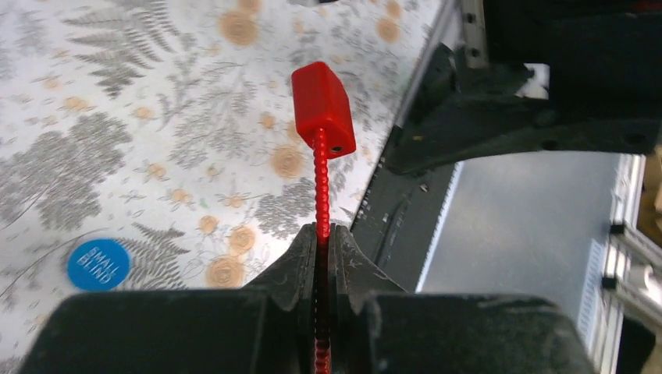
how long is the red lock at (322, 112) actually, not in the image around 4.4 cm
Identify whichever of the blue disc at (100, 262) and the red lock at (322, 112) lies farther from the camera. the blue disc
Give me the direct distance from the blue disc at (100, 262) to the red lock at (322, 112). around 29.6 cm
